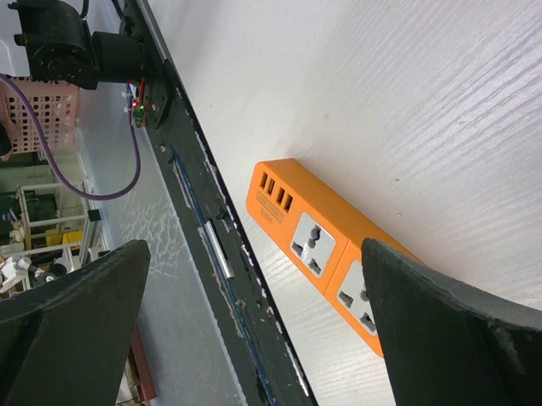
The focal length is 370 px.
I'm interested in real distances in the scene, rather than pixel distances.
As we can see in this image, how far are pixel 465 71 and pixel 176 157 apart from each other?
0.35 metres

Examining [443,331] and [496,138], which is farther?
[496,138]

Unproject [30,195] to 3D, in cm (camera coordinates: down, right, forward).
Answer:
(-9.5, -295.3, 441.4)

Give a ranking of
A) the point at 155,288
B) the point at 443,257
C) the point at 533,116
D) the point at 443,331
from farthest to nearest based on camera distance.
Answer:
the point at 155,288 > the point at 443,257 > the point at 533,116 > the point at 443,331

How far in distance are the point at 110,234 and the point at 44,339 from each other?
0.77 meters

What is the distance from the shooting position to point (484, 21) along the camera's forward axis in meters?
0.18

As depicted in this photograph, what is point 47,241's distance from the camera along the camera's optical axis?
422.4 centimetres

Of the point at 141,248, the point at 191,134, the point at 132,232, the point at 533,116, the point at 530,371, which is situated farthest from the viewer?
the point at 132,232

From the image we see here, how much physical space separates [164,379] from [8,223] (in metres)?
4.73

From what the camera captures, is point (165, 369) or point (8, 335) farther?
point (165, 369)

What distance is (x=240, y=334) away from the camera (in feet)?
1.27

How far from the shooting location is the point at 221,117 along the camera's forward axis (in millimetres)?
373

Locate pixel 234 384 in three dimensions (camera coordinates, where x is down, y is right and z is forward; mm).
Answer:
(207, -43, 421)

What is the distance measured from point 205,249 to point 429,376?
35.5cm

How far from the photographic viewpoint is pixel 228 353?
0.42 m

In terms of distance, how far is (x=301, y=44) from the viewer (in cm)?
27.4

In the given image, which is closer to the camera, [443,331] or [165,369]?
[443,331]

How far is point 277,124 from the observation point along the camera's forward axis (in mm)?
307

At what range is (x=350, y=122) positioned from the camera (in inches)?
9.73

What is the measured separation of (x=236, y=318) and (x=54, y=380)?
1.069ft

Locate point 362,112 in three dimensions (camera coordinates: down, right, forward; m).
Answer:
(-0.058, 0.058, 0.239)

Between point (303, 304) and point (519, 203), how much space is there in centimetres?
18.1

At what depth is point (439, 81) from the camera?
7.80 inches
